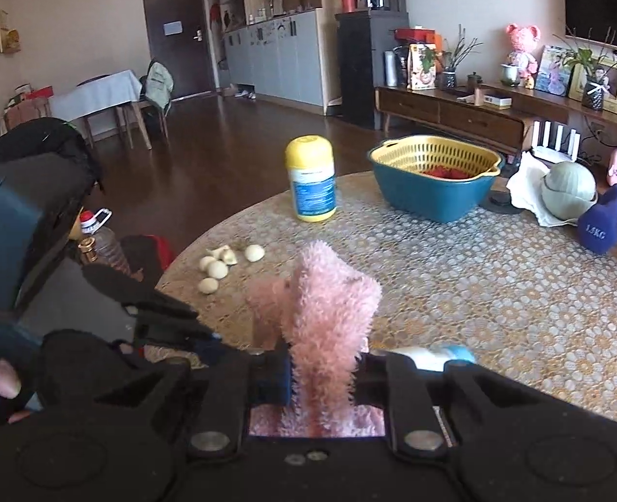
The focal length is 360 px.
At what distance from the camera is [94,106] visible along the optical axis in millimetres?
2483

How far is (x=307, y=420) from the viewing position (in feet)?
0.340

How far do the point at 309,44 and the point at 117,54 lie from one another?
235.2 centimetres

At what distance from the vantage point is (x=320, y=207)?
0.496 metres

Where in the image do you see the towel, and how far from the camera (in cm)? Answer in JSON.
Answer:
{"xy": [331, 304], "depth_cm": 11.8}

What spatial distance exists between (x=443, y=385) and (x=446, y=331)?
254 millimetres

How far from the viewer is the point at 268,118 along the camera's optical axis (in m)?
3.347

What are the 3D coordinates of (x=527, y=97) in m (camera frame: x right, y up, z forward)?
(1.114, 0.786, 1.490)

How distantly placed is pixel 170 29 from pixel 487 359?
5679 mm

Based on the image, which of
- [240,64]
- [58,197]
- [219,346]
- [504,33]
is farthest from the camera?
[240,64]

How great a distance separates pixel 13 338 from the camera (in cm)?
11.1

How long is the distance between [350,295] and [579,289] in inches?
14.44

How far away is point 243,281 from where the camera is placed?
41.6cm

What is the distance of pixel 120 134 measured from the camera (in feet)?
12.022

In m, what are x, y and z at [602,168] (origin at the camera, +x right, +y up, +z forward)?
(1.520, 0.429, 1.392)

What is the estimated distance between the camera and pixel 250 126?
318.9 centimetres

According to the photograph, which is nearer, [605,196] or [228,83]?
[605,196]

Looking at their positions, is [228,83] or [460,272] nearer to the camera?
[460,272]
